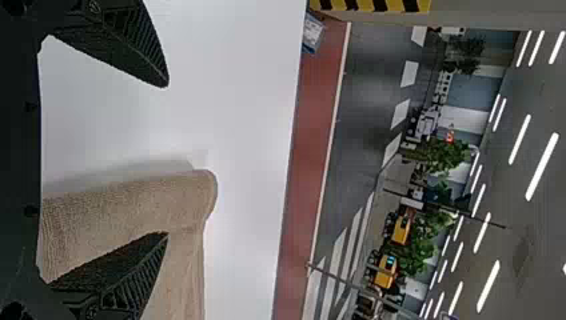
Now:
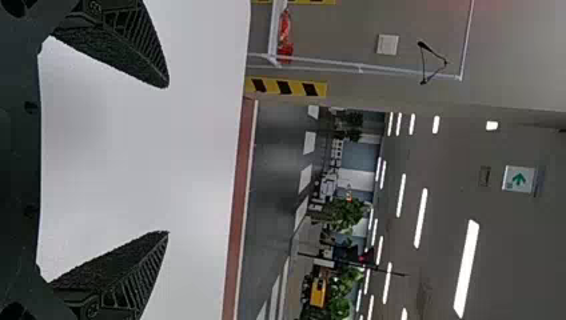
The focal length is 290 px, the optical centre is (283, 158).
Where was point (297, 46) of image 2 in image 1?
out of view
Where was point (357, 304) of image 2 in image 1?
[443, 249]
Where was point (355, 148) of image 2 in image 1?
[468, 83]
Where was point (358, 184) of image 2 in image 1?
[464, 125]
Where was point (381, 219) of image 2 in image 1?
[487, 165]
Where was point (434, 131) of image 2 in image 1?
out of view
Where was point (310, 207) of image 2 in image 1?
[402, 145]
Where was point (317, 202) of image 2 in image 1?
[411, 140]
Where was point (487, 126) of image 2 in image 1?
out of view
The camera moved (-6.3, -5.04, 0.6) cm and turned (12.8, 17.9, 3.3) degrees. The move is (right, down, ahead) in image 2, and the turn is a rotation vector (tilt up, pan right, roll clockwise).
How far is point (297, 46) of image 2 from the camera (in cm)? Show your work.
Match in image 1: out of view, so can't triangulate
Estimated depth ≈ 204.1 cm
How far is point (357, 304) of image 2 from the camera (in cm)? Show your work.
Match in image 1: (443, 249)
Lens distortion: small
Corrected for the turn = (443, 249) rotated by (-12.8, -17.9, -3.3) degrees = (354, 304)
Disparity in x = 354 - 357 = -3 px, too small to triangulate
Estimated depth ≈ 988.6 cm
